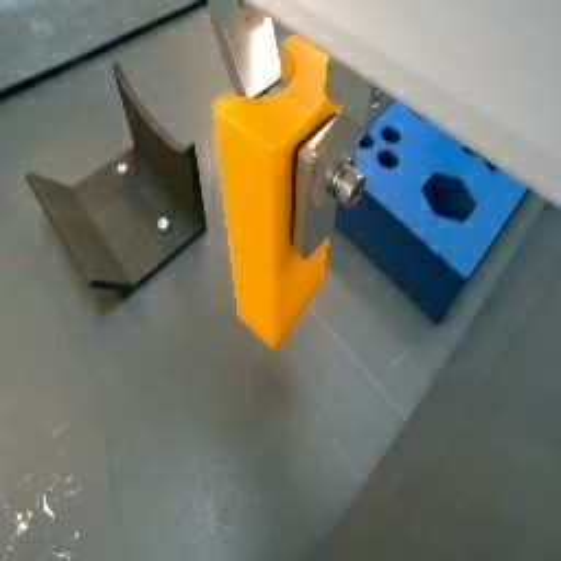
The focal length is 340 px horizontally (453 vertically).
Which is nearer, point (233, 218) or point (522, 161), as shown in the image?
point (522, 161)

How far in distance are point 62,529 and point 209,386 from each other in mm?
111

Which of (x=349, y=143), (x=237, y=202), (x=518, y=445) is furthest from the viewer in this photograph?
(x=518, y=445)

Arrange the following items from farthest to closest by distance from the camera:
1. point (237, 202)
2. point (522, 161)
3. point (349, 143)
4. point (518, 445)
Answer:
1. point (518, 445)
2. point (237, 202)
3. point (349, 143)
4. point (522, 161)

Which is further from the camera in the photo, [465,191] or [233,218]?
[465,191]

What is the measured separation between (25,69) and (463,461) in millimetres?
535

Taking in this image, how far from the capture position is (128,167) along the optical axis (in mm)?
346

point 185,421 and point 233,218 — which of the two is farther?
point 185,421

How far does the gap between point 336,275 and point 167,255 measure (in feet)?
0.490

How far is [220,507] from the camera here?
0.221 meters

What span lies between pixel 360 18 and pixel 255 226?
79 millimetres

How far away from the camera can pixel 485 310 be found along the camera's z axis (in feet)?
0.912

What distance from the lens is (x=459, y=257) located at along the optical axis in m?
0.250

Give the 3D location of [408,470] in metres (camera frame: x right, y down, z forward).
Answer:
(0.083, 0.088, 0.209)

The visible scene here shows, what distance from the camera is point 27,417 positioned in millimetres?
243

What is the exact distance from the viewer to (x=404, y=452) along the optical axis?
0.220m

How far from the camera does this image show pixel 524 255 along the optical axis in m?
0.301

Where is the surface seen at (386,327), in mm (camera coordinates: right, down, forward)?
(93, 29, 281)

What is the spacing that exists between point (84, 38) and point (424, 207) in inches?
17.51

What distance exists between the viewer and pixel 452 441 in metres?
0.207

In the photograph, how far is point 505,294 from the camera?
27.8 cm

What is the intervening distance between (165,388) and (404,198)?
21.8 centimetres

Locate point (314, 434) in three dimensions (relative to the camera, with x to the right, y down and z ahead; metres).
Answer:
(0.029, 0.082, 0.242)
